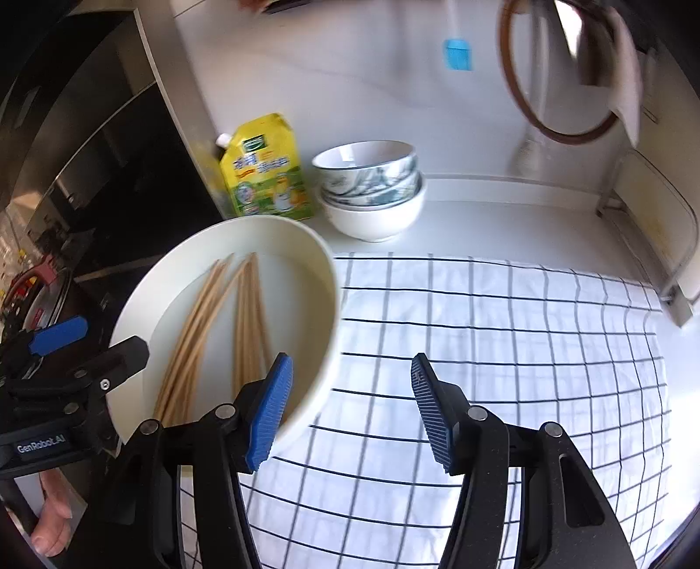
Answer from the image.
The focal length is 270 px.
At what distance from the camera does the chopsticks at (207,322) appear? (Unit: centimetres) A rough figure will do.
28 cm
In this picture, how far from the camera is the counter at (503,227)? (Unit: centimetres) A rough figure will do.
34 cm
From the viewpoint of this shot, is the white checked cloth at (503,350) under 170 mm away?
no
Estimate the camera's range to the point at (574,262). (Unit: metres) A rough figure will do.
0.29 m
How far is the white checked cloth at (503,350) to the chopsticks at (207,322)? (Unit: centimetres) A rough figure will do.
32 cm
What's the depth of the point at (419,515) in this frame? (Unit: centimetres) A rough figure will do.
16 cm
